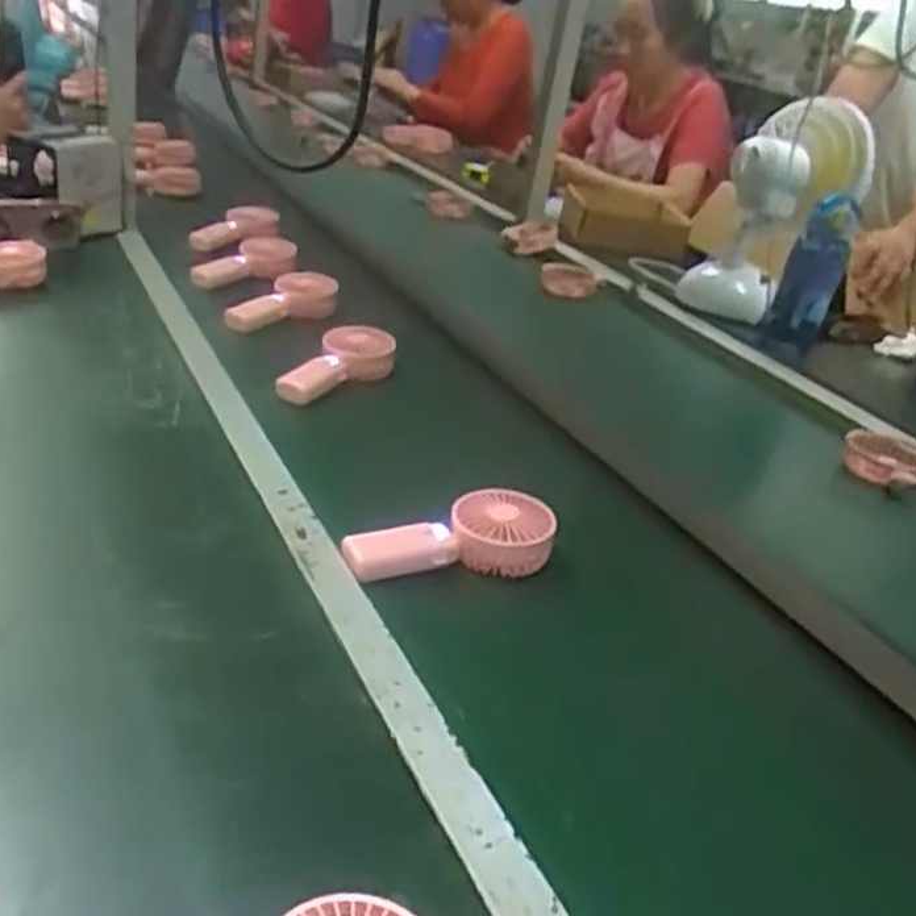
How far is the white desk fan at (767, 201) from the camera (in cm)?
144.8
